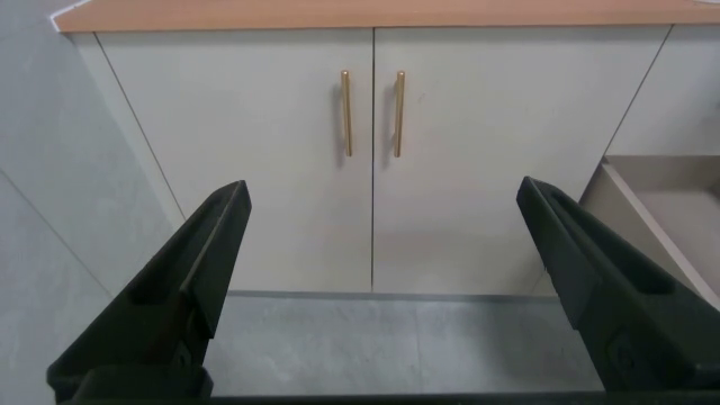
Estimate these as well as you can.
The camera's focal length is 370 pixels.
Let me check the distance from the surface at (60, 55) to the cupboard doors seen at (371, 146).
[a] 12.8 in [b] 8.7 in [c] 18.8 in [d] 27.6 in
[c]
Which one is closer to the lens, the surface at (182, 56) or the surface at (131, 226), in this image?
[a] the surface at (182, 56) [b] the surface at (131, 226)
[a]
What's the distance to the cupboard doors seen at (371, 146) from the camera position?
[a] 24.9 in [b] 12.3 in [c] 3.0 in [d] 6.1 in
[a]
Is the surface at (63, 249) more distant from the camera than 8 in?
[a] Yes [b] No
[a]
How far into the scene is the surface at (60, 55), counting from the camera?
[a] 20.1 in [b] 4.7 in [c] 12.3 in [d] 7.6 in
[a]
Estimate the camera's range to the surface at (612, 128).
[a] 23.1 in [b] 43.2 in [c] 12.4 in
[a]
